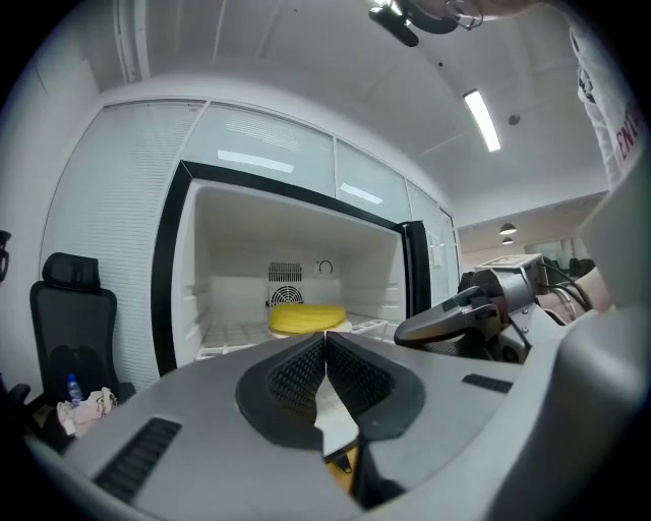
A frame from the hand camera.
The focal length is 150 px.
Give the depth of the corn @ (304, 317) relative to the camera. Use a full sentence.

Looking through the camera, the corn @ (304, 317) is about 23.1 centimeters away.

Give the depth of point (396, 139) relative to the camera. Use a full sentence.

Looking through the camera, point (396, 139) is about 180.8 centimeters away.

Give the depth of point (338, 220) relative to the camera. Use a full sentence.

Looking through the camera, point (338, 220) is about 22.5 centimeters away.

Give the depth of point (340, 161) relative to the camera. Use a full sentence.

Looking through the camera, point (340, 161) is about 114.2 centimeters away.

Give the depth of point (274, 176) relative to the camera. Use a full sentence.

Looking through the camera, point (274, 176) is about 83.9 centimeters away.

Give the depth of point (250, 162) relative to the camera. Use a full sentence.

Looking through the camera, point (250, 162) is about 77.3 centimeters away.

